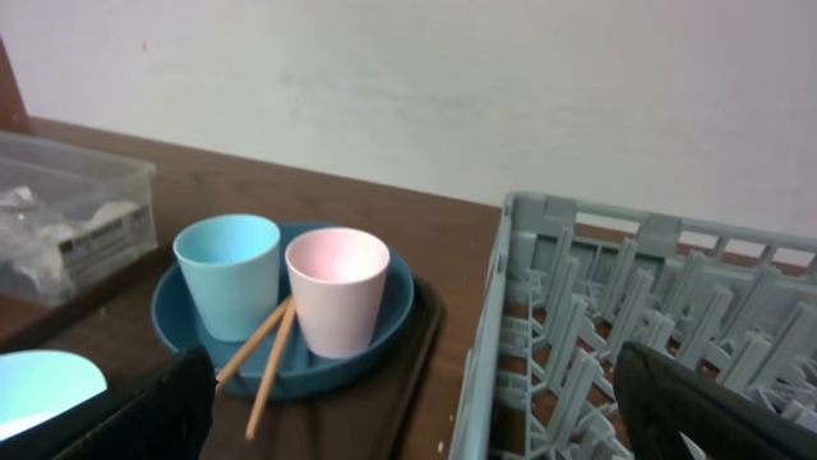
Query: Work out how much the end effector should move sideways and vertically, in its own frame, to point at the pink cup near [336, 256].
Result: 56 mm to the left, then 88 mm down
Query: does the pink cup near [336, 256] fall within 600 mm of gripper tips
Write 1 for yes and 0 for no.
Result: 1
